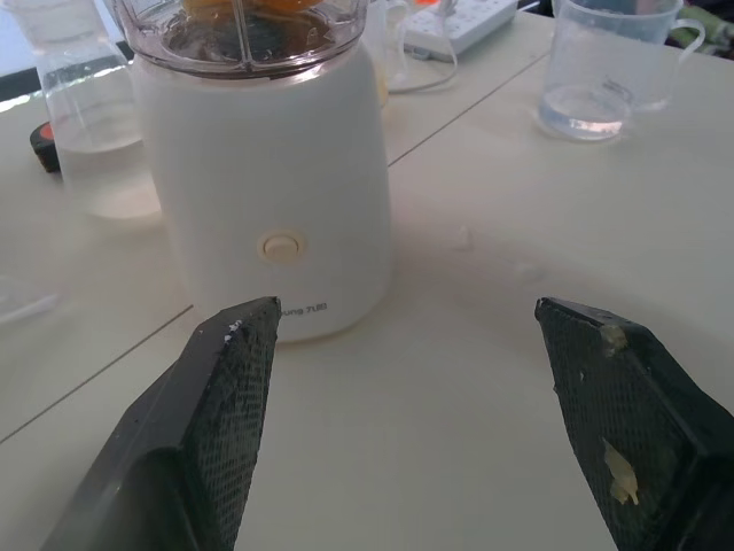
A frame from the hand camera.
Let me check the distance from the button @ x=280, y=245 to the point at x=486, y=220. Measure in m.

~0.183 metres

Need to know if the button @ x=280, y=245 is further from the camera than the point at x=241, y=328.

Yes

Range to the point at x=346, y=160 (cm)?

Roughly 21.1 centimetres from the viewpoint.

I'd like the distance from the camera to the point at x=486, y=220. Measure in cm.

I'd estimate 34.4 centimetres.

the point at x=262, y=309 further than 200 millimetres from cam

No

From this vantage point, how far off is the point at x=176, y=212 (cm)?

Looks like 23.0 centimetres.

